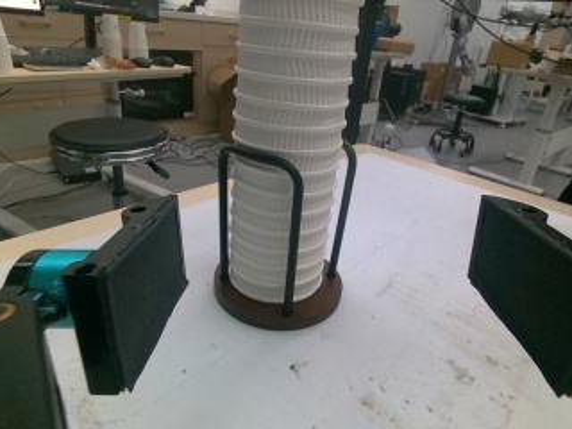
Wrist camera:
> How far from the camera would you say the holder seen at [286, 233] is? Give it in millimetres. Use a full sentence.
The holder seen at [286, 233] appears at a camera distance of 268 millimetres.
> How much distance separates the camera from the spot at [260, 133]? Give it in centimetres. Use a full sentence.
From where the picture was taken, the spot at [260, 133] is about 24.4 centimetres away.
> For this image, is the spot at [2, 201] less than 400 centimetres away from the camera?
Yes
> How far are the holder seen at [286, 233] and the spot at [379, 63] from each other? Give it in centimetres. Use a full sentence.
The distance separating the holder seen at [286, 233] and the spot at [379, 63] is roughly 268.9 centimetres.
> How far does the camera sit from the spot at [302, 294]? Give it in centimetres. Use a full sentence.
In camera coordinates, the spot at [302, 294] has a depth of 29.9 centimetres.
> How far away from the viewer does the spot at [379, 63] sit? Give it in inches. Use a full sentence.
Measured from the camera, the spot at [379, 63] is 104.6 inches away.
